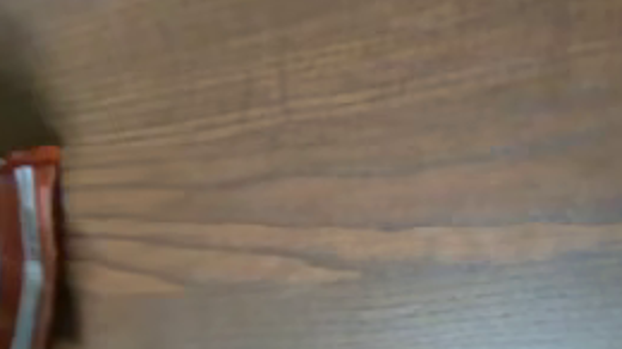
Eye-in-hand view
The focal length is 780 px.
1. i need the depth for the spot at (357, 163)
0.374 meters
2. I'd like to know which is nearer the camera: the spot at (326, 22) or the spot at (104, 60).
The spot at (326, 22)
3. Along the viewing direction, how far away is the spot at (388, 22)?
0.363 meters
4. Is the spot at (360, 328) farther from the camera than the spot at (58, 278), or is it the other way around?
The spot at (58, 278)
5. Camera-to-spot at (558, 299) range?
0.332 meters
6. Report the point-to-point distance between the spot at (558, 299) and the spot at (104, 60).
0.279 meters
